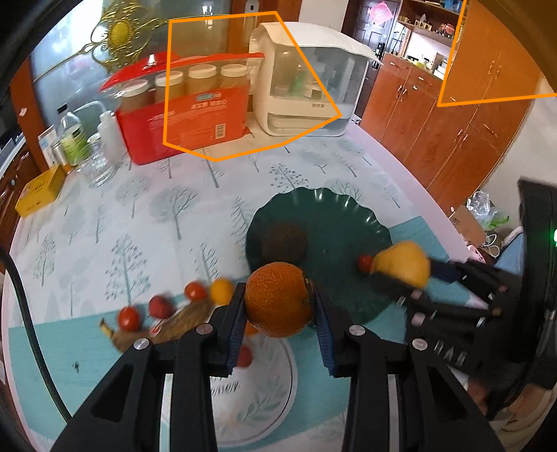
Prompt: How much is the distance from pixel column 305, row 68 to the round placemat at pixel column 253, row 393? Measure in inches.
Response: 23.5 inches

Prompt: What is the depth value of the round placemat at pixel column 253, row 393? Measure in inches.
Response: 8.1 inches

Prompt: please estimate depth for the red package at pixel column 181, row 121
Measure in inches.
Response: 14.1 inches

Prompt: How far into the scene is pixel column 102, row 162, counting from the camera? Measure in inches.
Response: 13.2 inches

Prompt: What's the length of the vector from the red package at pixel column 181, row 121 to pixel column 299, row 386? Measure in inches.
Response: 19.4 inches

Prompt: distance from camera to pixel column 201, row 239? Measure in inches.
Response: 12.4 inches

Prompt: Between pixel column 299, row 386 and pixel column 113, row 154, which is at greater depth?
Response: Pixel column 113, row 154

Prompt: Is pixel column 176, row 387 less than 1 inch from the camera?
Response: No

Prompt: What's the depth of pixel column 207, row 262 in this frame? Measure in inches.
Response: 11.6 inches

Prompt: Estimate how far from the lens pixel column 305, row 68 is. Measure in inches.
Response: 14.6 inches

